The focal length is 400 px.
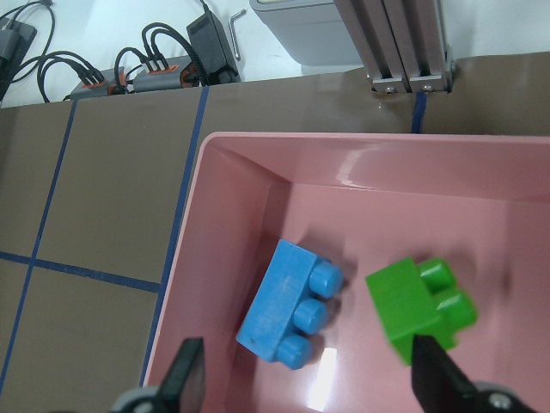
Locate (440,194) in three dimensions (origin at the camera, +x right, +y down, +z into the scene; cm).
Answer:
(13.0, -1.0, 31.8)

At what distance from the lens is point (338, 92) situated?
0.387 meters

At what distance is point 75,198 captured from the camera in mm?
533

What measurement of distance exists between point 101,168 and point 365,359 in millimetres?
400

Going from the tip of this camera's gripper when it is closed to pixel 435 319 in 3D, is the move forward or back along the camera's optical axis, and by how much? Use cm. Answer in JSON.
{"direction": "forward", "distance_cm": 9.9}

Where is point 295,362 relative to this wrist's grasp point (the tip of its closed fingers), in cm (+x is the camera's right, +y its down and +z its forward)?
(0.3, 6.6, 15.8)

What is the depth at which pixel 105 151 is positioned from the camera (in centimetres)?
52.6

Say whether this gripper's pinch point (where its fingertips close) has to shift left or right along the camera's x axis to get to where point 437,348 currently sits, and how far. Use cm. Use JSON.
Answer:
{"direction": "right", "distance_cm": 4.3}

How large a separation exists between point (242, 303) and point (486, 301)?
0.675 ft

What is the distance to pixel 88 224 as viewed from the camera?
0.509 metres

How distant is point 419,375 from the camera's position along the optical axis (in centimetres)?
15.1

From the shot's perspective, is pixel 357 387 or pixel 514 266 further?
pixel 357 387

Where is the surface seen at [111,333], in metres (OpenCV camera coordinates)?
(-0.187, 0.143, 0.451)

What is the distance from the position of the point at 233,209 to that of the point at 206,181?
4.3cm

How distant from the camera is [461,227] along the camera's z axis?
309 millimetres

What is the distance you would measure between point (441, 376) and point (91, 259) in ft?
1.510

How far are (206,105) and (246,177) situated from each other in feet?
0.477

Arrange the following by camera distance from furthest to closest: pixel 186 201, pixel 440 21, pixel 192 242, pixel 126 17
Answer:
1. pixel 126 17
2. pixel 186 201
3. pixel 192 242
4. pixel 440 21

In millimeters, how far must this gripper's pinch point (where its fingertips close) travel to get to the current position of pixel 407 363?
152

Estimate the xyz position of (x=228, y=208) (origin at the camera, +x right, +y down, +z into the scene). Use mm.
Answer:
(-42, 2, 344)

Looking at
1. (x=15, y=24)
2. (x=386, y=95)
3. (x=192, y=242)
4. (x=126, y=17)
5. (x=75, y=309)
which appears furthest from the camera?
(x=15, y=24)

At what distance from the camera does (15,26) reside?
82.2 cm

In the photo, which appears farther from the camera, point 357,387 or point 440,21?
point 357,387

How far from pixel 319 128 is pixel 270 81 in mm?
85

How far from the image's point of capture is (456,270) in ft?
0.997

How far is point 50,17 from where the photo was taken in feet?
2.601
